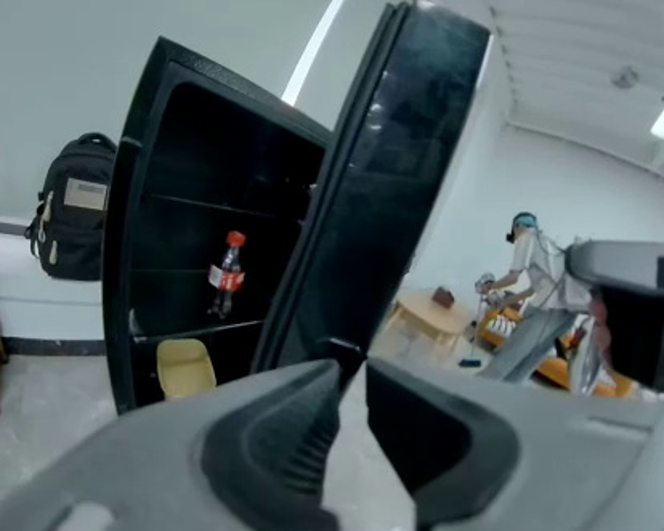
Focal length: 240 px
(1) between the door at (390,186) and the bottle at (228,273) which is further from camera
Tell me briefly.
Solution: It would be the bottle.
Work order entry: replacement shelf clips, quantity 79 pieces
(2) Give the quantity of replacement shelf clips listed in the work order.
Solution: 79 pieces
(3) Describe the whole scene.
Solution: A gripper is in front of an open black cabinet or small fridge with shelves, holding a bottle with a red cap and a yellowish container. A black backpack is against the wall to the left. On the right, a person stands near a light wooden table and some orange furniture in a white room.
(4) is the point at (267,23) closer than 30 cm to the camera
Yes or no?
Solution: No.
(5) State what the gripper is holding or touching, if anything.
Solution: Apparently the edge of a dark door
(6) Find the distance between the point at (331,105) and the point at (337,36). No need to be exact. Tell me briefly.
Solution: Just about 40 cm.
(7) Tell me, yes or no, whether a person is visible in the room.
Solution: Yes, a person is standing on the right side of the room.
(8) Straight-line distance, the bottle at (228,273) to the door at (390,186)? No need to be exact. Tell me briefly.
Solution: Roughly 38 cm.
